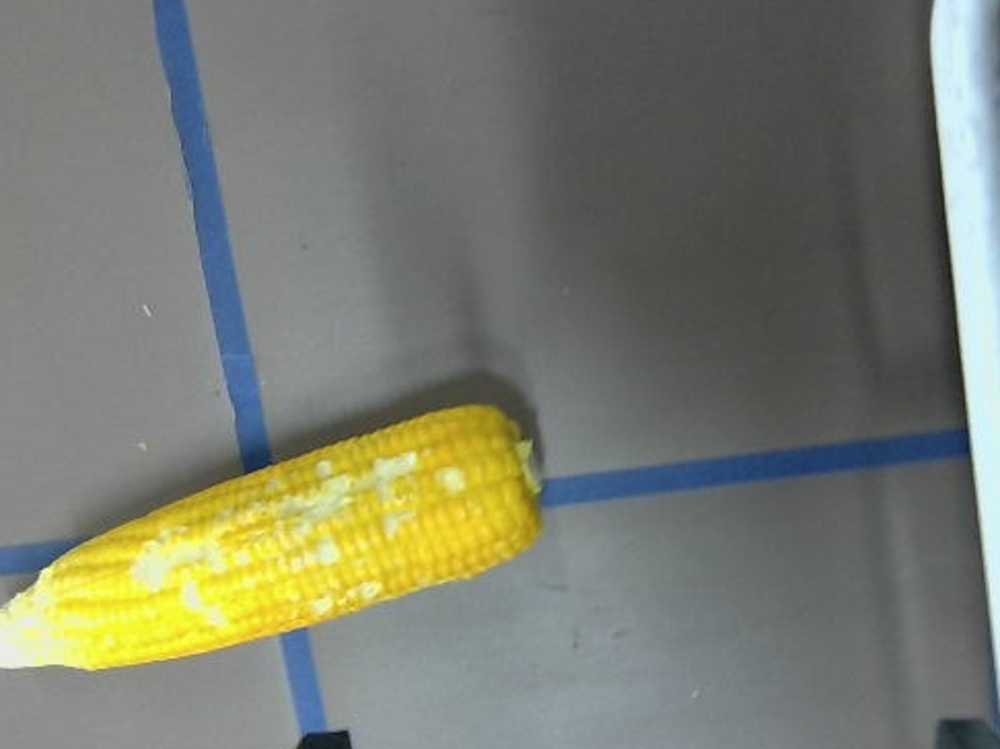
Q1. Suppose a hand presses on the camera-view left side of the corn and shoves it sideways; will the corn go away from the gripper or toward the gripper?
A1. toward the gripper

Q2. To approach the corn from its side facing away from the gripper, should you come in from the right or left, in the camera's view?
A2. left

